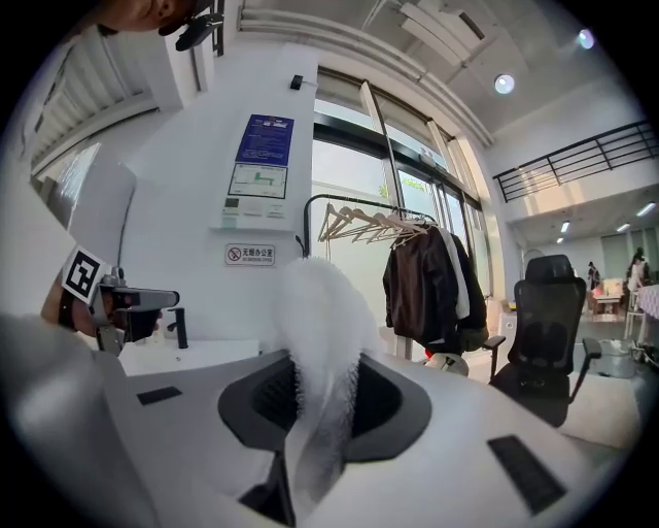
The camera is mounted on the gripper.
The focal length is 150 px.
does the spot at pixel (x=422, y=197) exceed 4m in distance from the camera nope
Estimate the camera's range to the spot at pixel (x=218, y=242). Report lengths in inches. 26.3in
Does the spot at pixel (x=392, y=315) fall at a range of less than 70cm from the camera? nope
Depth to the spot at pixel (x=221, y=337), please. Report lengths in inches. 24.4in
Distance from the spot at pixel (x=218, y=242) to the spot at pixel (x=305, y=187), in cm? 54.6cm
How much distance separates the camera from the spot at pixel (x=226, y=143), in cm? 67.6cm
